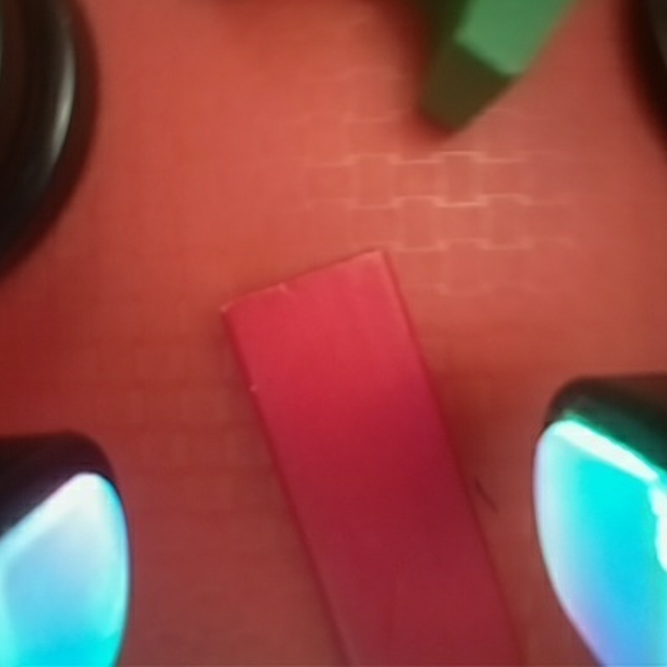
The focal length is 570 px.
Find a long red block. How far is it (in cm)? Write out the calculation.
Location: (330, 359)
Edges: (294, 509), (453, 454)
Size in the image = √((453 - 294)² + (509 - 454)²) = 168 px
True size ≈ 2.7 cm
Depth = focal length × true size / size in the image = 570 × 2.7 / 168 = 9.2 cm
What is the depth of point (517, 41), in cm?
7.8
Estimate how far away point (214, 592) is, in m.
0.100
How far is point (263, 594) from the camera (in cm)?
10.1
